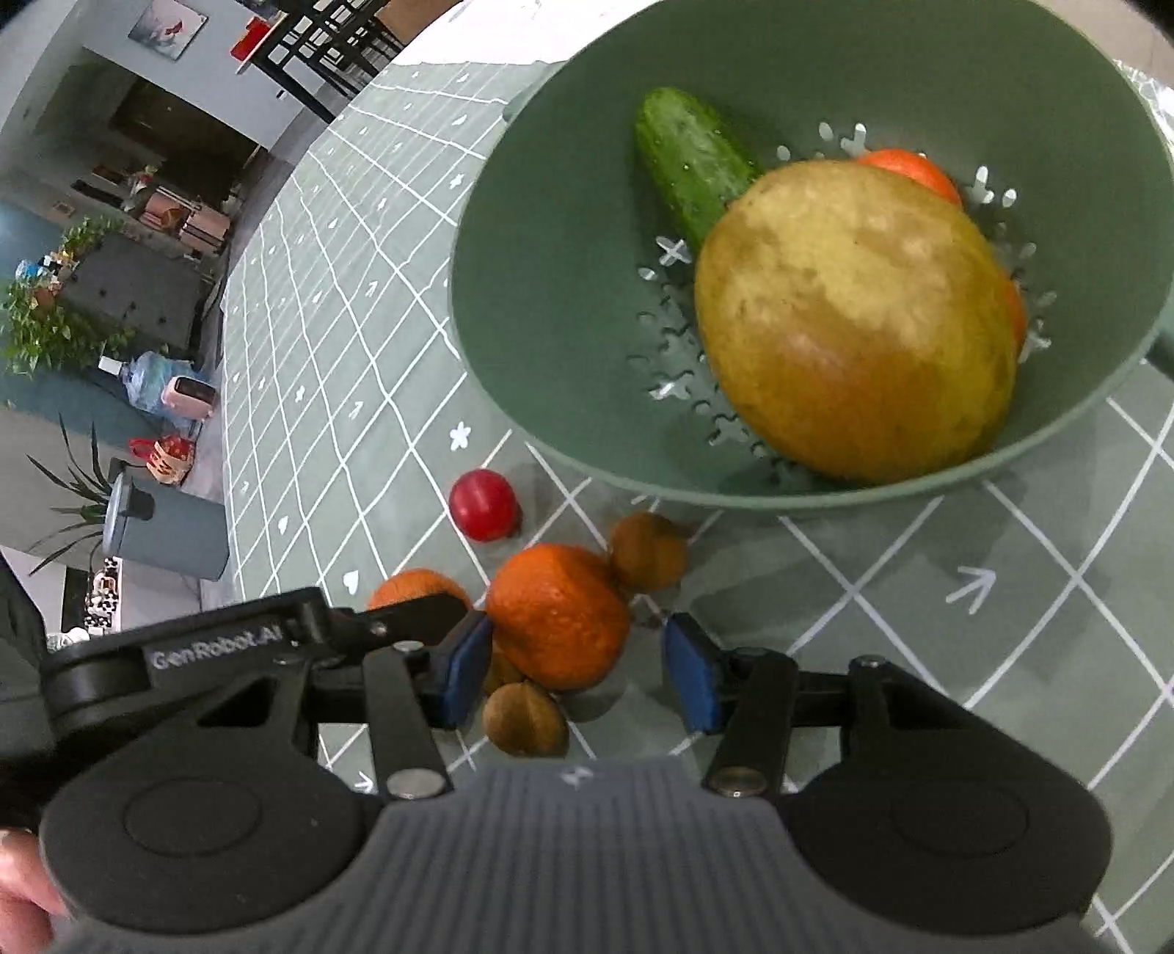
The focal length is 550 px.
(1) Now determine: the red fruit at pixel x=483, y=505 or the small brown fruits, which is farther from the camera?
Solution: the red fruit
(2) Which is at a greater distance from the camera, the green bowl or the large yellow fruit at pixel x=850, y=315?
Solution: the green bowl
(3) How wide do my fingers need to spread to hold the red fruit at pixel x=483, y=505? A rough figure will do.
Solution: 3 cm
(4) Checking: how far is the cucumber from my camera right now? A rough figure will do.
Solution: 15 cm
